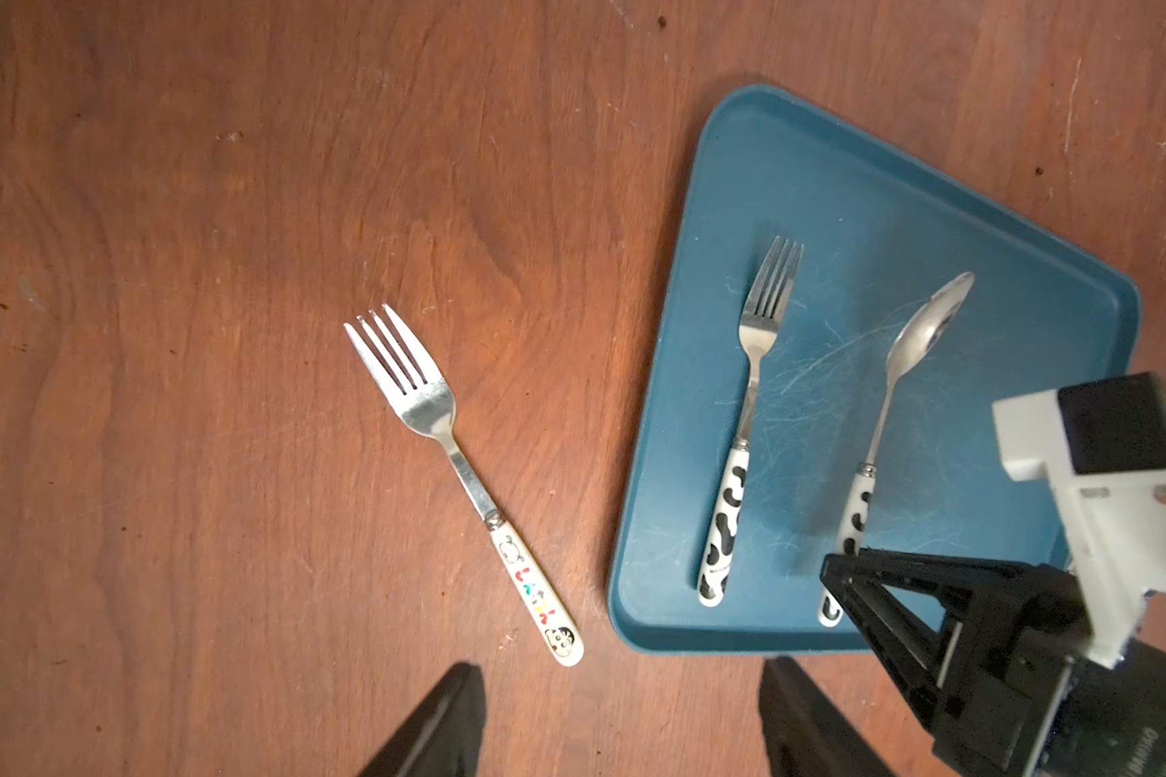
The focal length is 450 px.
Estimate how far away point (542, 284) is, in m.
0.201
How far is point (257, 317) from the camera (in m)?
0.169
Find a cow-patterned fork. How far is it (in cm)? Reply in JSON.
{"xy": [773, 284], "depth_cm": 23.0}
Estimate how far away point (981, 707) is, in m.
0.164
